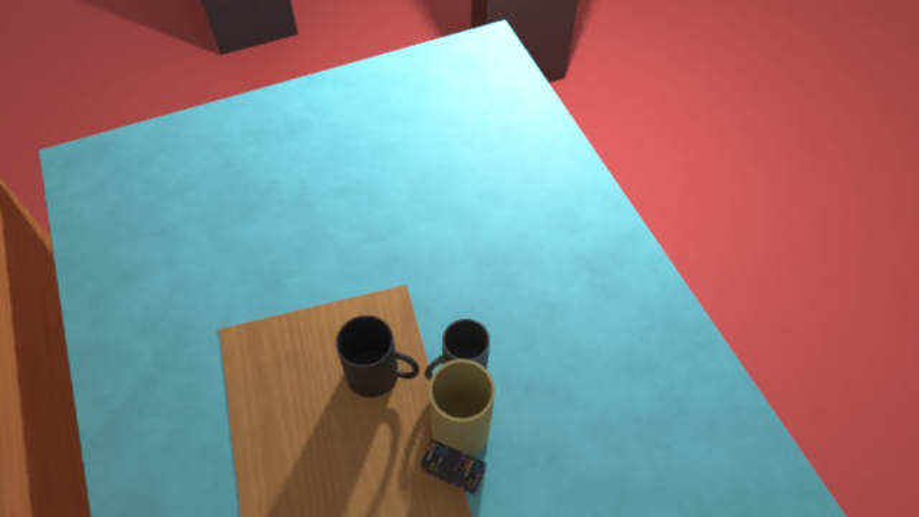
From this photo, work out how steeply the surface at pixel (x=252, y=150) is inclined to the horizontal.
0°

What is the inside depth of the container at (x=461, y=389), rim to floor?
14.0 centimeters

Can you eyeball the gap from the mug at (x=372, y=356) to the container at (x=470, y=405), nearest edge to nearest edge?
4.5 centimeters

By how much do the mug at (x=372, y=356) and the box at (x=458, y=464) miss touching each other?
9.2 centimeters

